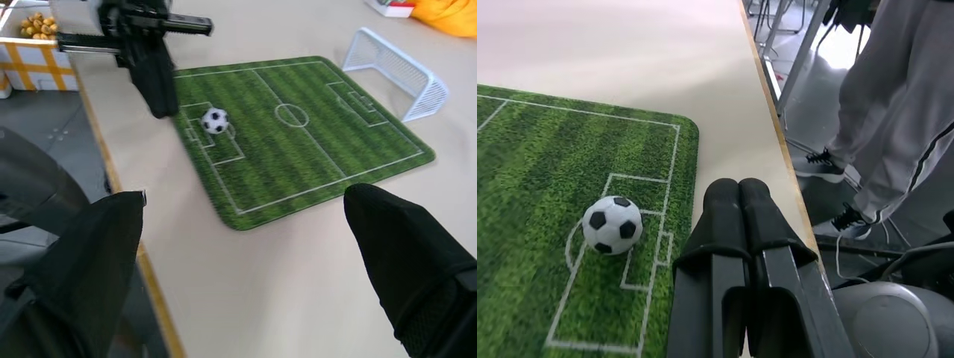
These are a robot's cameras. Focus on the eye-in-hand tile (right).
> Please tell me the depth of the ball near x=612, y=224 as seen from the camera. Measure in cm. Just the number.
12.2
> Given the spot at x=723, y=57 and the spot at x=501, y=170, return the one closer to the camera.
spot at x=501, y=170
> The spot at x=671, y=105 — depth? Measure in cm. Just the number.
21.7
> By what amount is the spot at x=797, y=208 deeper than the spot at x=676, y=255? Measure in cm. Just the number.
2.9
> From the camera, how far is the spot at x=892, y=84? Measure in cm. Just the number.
86.0
